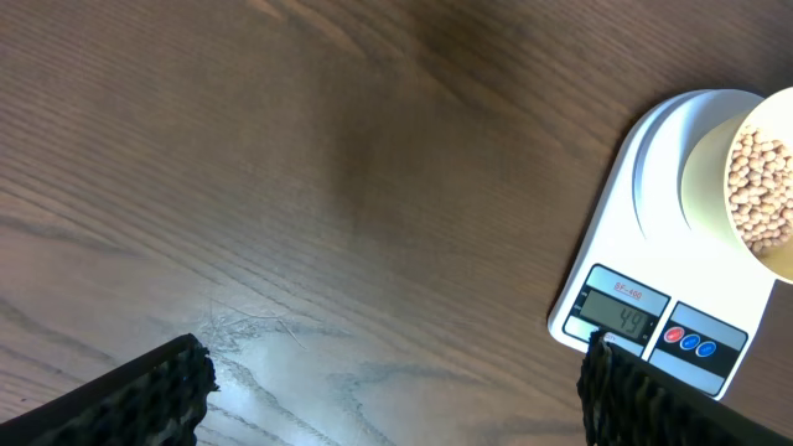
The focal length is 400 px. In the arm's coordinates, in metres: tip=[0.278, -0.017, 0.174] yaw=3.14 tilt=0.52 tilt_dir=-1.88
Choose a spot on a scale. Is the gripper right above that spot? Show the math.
Scale: at (662, 289)
Where the gripper would land: (352, 283)
Error right in the picture ≈ 0.220 m
Error up in the picture ≈ -0.004 m
Picture right, in the arm's axes = (cos(yaw), sin(yaw)) = (cos(3.14), sin(3.14)) = (-1.000, 0.002)
Picture up, in the arm's axes = (-sin(yaw), cos(yaw)) = (-0.002, -1.000)
Move = error right * picture right + error up * picture up = 0.220 * (-1.000, 0.002) + (-0.004) * (-0.002, -1.000) = (-0.220, 0.004) m
Target = tip + move = (0.278, -0.017) + (-0.220, 0.004) = (0.058, -0.013) m
Length of the move = sqrt((-0.220)^2 + 0.004^2) = 0.220 m
Lined up (within 0.02 m)? 0.220 >= 0.02, so no
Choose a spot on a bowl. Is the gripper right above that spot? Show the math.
Bowl: at (706, 169)
Where the gripper would land: (352, 283)
Error right in the picture ≈ 0.209 m
Error up in the picture ≈ 0.074 m
Picture right, in the arm's axes = (cos(yaw), sin(yaw)) = (cos(3.14), sin(3.14)) = (-1.000, 0.002)
Picture up, in the arm's axes = (-sin(yaw), cos(yaw)) = (-0.002, -1.000)
Move = error right * picture right + error up * picture up = 0.209 * (-1.000, 0.002) + 0.074 * (-0.002, -1.000) = (-0.209, -0.074) m
Target = tip + move = (0.278, -0.017) + (-0.209, -0.074) = (0.069, -0.091) m
Length of the move = sqrt((-0.209)^2 + (-0.074)^2) = 0.222 m
Lined up (within 0.02 m)? 0.222 >= 0.02, so no
